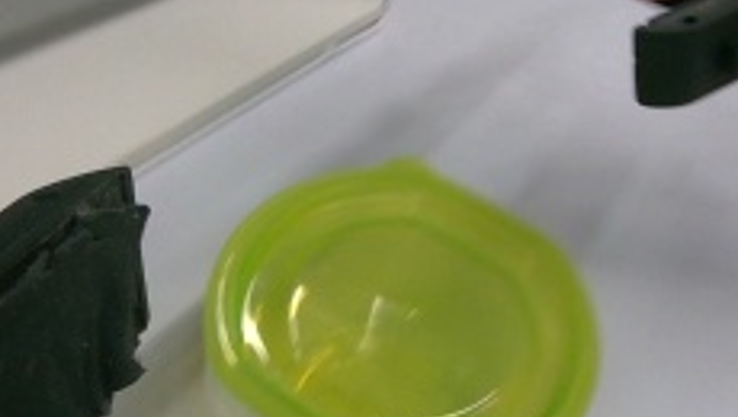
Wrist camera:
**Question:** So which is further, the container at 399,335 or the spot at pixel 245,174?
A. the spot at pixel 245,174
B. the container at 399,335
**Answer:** A

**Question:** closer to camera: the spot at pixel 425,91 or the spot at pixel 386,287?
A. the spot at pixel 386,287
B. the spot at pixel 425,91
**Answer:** A

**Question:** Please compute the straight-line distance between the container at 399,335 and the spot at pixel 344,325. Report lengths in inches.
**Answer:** 0.6 inches

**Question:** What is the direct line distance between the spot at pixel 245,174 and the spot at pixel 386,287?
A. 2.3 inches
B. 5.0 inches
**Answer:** B

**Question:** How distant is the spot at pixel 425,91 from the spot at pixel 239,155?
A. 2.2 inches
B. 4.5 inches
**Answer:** B

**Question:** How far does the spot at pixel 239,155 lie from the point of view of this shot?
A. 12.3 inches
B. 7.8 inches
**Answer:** A

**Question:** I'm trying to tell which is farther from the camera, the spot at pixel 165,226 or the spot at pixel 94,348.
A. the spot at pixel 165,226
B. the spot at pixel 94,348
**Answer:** A

